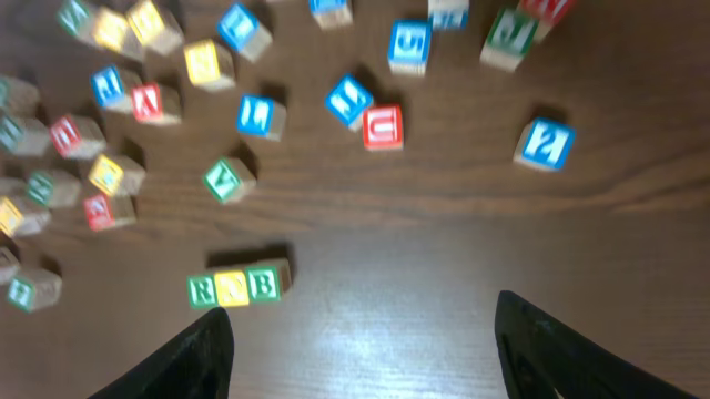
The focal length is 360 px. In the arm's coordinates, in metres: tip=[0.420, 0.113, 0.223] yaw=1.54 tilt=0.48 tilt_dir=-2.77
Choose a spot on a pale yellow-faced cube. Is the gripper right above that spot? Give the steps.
Pale yellow-faced cube: at (208, 57)
Where the gripper would land: (404, 239)
Offset right in the image ~ -0.169 m
Offset up in the image ~ 0.161 m
Image right, in the arm's axes = (cos(yaw), sin(yaw)) = (cos(1.54), sin(1.54)) = (0.031, 1.000)
Image up, in the arm's axes = (-sin(yaw), cos(yaw)) = (-1.000, 0.031)
Move = offset right * image right + offset up * image up = -0.169 * (0.031, 1.000) + 0.161 * (-1.000, 0.031) = (-0.166, -0.164) m
Target = tip + move = (0.420, 0.113) + (-0.166, -0.164) = (0.254, -0.051) m
Distance to move = sqrt((-0.166)**2 + (-0.164)**2) = 0.233 m
Lined up (within 0.02 m)? 0.233 >= 0.02, so no
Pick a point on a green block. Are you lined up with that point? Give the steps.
Green block: at (201, 283)
Where the gripper would land: (404, 239)
Offset right in the image ~ -0.183 m
Offset up in the image ~ -0.042 m
Image right, in the arm's axes = (cos(yaw), sin(yaw)) = (cos(1.54), sin(1.54)) = (0.031, 1.000)
Image up, in the arm's axes = (-sin(yaw), cos(yaw)) = (-1.000, 0.031)
Move = offset right * image right + offset up * image up = -0.183 * (0.031, 1.000) + (-0.042) * (-1.000, 0.031) = (0.036, -0.184) m
Target = tip + move = (0.420, 0.113) + (0.036, -0.184) = (0.456, -0.071) m
Distance to move = sqrt(0.036**2 + (-0.184)**2) = 0.187 m
Lined up (within 0.02 m)? 0.187 >= 0.02, so no
